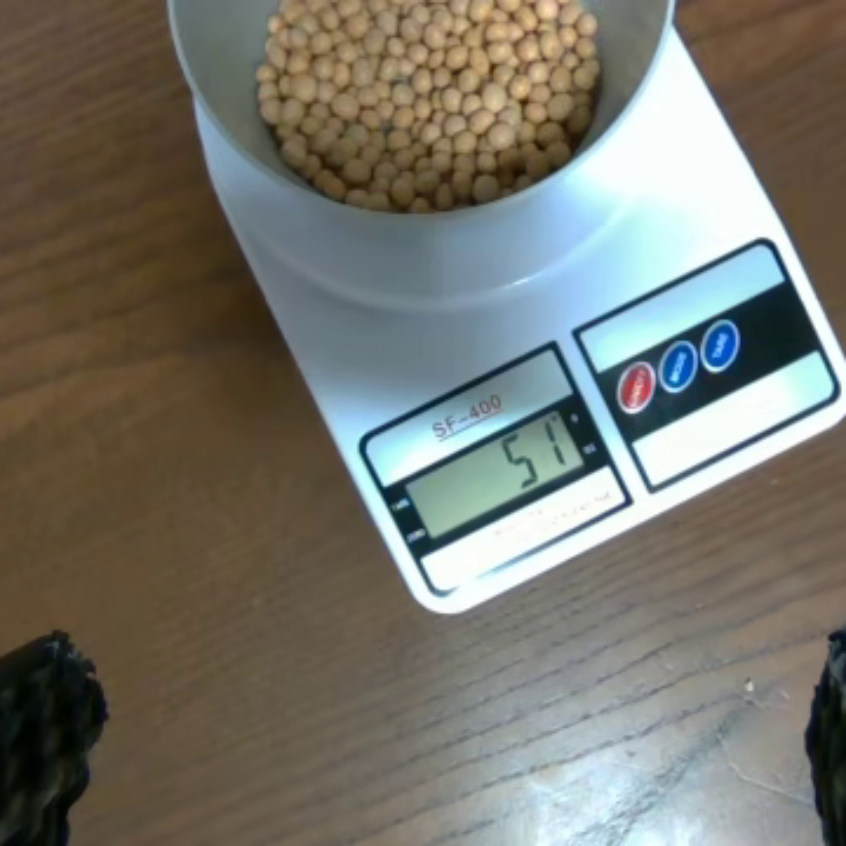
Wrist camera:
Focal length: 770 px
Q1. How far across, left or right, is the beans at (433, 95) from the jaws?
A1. left: 0.7 cm

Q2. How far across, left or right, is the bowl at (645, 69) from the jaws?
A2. right: 4.4 cm

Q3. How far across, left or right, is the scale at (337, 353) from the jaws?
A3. left: 3.7 cm

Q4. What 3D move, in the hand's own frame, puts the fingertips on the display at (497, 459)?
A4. right: 1.1 cm / down: 3.9 cm / forward: 13.3 cm

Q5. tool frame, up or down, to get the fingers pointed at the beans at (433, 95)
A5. up

